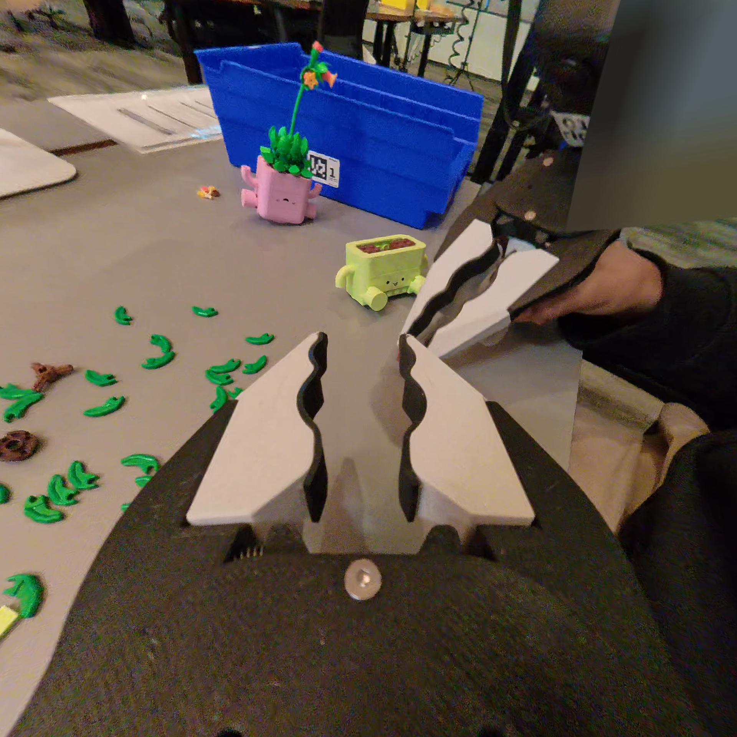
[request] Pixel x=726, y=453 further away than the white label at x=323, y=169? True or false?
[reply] False.
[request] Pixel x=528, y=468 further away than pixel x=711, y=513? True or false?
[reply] False.
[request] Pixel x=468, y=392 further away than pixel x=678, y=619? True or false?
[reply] False.
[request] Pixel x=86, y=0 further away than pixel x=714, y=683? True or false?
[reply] True.
